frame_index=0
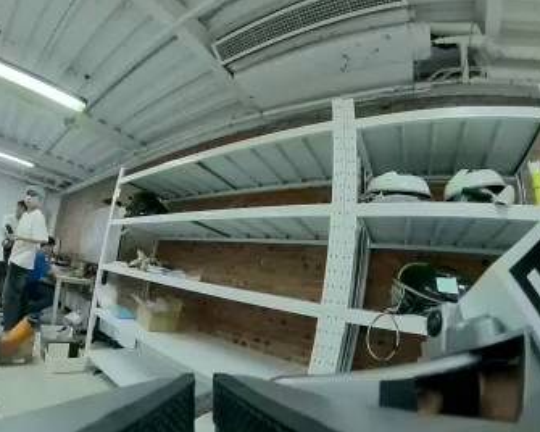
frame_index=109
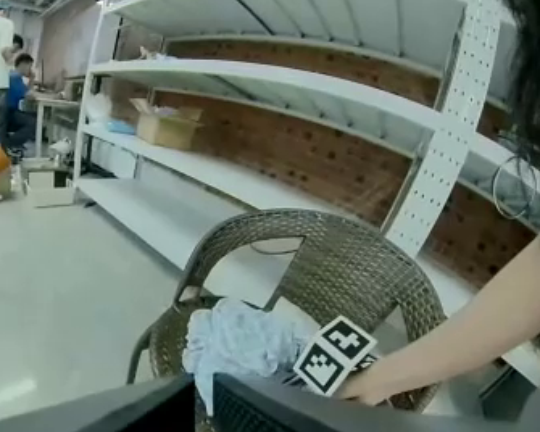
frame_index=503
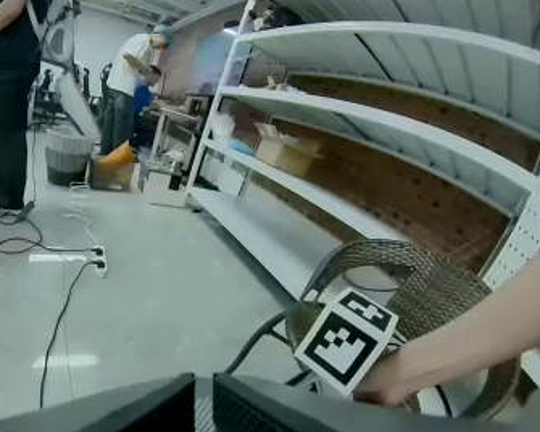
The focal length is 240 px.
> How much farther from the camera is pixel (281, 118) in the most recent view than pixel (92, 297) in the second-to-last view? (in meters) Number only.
1.40
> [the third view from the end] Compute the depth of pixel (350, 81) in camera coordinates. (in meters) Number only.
1.80
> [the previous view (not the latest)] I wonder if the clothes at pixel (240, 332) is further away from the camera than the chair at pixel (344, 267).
no
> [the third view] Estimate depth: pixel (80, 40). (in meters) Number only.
3.54
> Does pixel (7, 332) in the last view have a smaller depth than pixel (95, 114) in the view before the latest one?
yes
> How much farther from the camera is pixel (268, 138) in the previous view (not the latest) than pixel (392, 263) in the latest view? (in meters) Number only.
0.74
